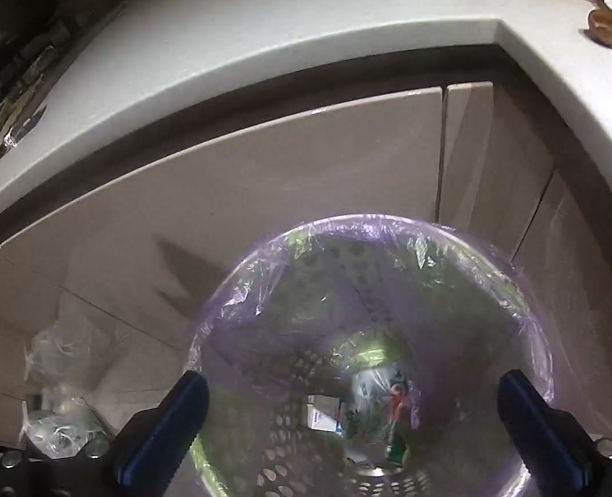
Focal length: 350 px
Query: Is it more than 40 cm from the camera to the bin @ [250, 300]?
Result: No.
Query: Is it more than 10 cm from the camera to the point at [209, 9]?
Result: Yes.
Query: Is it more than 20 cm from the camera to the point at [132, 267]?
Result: Yes.
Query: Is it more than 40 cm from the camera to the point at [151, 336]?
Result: Yes.
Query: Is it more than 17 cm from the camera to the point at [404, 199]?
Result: Yes.
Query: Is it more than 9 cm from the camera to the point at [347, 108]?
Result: Yes.
